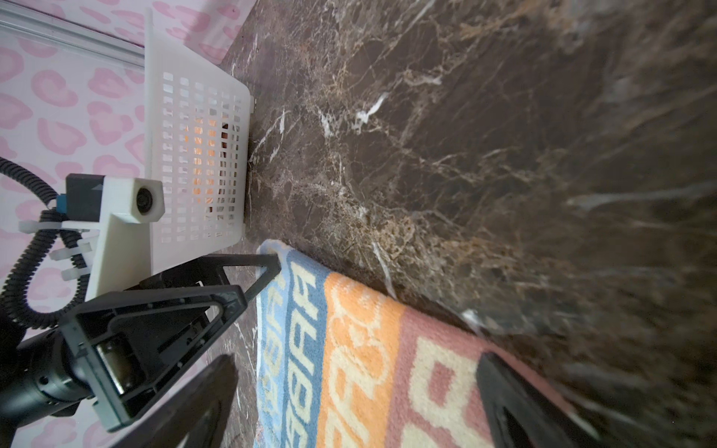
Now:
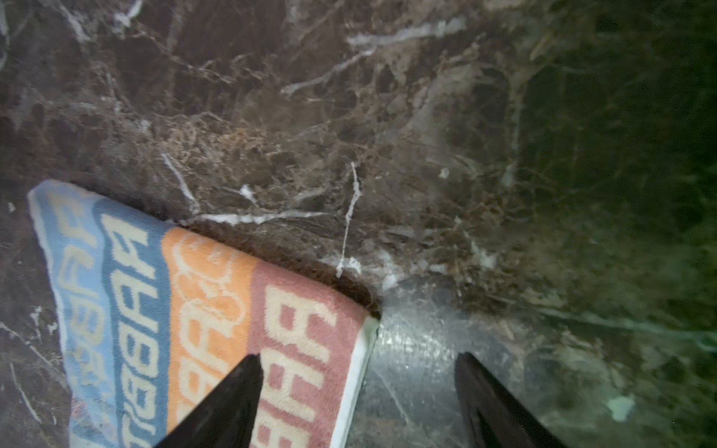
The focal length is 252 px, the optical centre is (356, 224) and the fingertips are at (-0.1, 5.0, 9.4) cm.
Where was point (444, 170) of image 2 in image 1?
out of view
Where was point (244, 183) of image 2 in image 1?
[469, 307]
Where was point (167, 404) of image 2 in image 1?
out of view
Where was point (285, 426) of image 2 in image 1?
out of view
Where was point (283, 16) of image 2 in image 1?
[595, 95]
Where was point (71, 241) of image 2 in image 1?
[272, 283]
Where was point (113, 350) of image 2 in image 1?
[284, 384]
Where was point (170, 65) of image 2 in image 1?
[399, 158]
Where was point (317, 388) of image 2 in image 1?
out of view
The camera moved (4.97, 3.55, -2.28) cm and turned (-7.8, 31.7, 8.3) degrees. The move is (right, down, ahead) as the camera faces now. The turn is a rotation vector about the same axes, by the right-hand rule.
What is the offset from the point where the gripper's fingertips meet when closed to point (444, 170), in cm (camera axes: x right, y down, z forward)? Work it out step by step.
In image 1: out of view, so can't triangulate
Depth: about 10.5 cm
Right of the camera: about 3.7 cm
Down from the camera: about -2.1 cm
From the fingertips = (right, down, depth) - fingertips = (3.7, -2.1, 10.5) - (-0.1, 5.0, 9.4) = (3.8, -7.1, 1.1) cm
Would closing now pinch that exact spot? no
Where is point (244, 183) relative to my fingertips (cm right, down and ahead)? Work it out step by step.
In image 1: (469, 307)
Lens distortion: small
Corrected for the turn = (469, 307) rotated by (7.8, -31.7, -8.3) degrees = (329, 259)
Parallax in x = 329 - 244 = 85 px
Pixels from centre = 329 - 356 = -27 px
Depth = (focal length * move right - pixels from centre * move ahead) / parallax = (252 * 4.97 - (-27) * (-2.28)) / 85 = (1252.44 - 61.56) / 85 = 1190.88 / 85 = 14.0 cm
Right of the camera: about -6.3 cm
Down from the camera: about -2.1 cm
From the fingertips = (right, down, depth) - fingertips = (-6.3, -2.1, 14.0) - (-0.1, 5.0, 9.4) = (-6.2, -7.1, 4.6) cm
Would closing now pinch that exact spot? no
